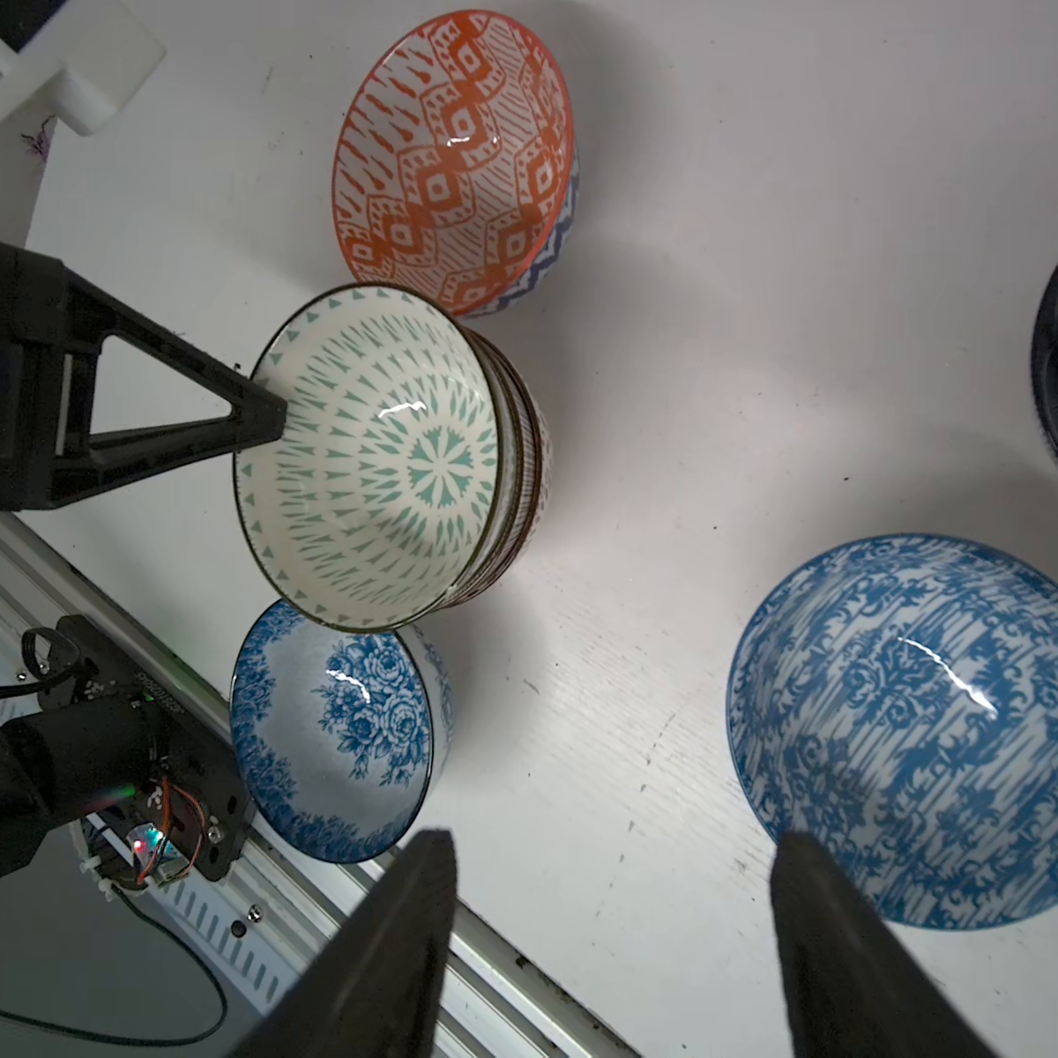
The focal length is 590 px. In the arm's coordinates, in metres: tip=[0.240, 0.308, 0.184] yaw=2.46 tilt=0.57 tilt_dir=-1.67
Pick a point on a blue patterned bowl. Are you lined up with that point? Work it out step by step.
Blue patterned bowl: at (934, 733)
Spot straight below the gripper: (736, 651)
Error right in the picture ≈ 0.075 m
Error up in the picture ≈ -0.021 m
Picture right, in the arm's axes = (cos(yaw), sin(yaw)) = (cos(2.46), sin(2.46)) = (-0.777, 0.630)
Picture up, in the arm's axes = (-sin(yaw), cos(yaw)) = (-0.630, -0.777)
Move = error right · picture right + error up · picture up = 0.075 · (-0.777, 0.630) + (-0.021) · (-0.630, -0.777) = (-0.045, 0.064) m
Goal = tip + move = (0.240, 0.308) + (-0.045, 0.064) = (0.195, 0.372) m
Length of the move = √((-0.045)² + 0.064²) = 0.078 m
Lined up (within 0.02 m)? 0.078 ≥ 0.02, so no
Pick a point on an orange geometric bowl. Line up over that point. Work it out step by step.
Orange geometric bowl: at (458, 160)
Spot straight below the gripper: (736, 651)
Error right in the picture ≈ -0.132 m
Error up in the picture ≈ 0.218 m
Picture right, in the arm's axes = (cos(yaw), sin(yaw)) = (cos(2.46), sin(2.46)) = (-0.777, 0.630)
Picture up, in the arm's axes = (-sin(yaw), cos(yaw)) = (-0.630, -0.777)
Move = error right · picture right + error up · picture up = -0.132 · (-0.777, 0.630) + 0.218 · (-0.630, -0.777) = (-0.035, -0.253) m
Goal = tip + move = (0.240, 0.308) + (-0.035, -0.253) = (0.205, 0.055) m
Length of the move = √((-0.035)² + (-0.253)²) = 0.255 m
Lined up before moving (within 0.02 m)? 0.255 ≥ 0.02, so no
